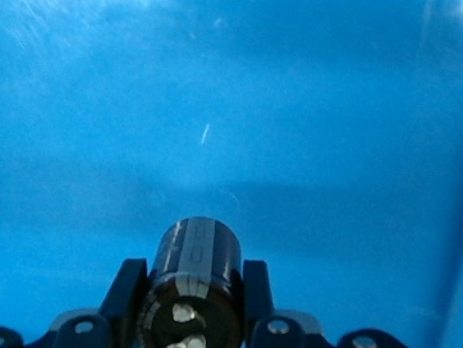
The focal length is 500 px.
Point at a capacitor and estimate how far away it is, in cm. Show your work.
Position in the image: (189, 321)
Opposite edges: (146, 296), (241, 296)
Apparent span = 241 - 146 = 95 px
Real span ≈ 2.6 cm
Distance = focal length · real span / apparent span = 500 · 2.6 / 95 = 13.7 cm
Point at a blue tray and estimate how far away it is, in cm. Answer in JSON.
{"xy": [73, 55], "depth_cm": 21.0}
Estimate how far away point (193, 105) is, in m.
0.213
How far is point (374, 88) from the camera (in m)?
0.208
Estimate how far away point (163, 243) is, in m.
0.159
